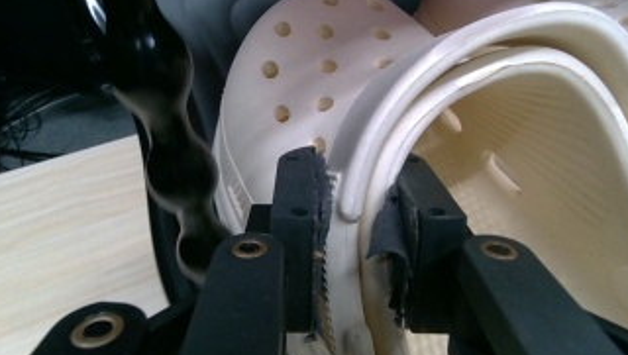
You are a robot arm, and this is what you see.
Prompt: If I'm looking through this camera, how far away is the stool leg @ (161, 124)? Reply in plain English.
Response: 8.4 cm, roughly.

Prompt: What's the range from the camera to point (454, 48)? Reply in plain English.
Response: 8.4 cm from the camera.

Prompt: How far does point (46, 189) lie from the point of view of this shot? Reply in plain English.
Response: It's roughly 40.7 cm from the lens.

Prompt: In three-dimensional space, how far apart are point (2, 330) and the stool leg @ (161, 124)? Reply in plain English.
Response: My estimate is 30.9 cm.

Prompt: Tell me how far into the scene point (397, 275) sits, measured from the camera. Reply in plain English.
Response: That's 8.1 cm.

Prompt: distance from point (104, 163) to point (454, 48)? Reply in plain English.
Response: My estimate is 42.2 cm.

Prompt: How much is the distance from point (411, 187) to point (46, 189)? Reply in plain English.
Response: Around 42.4 cm.

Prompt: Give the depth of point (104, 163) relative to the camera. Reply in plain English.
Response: Close to 43.1 cm.

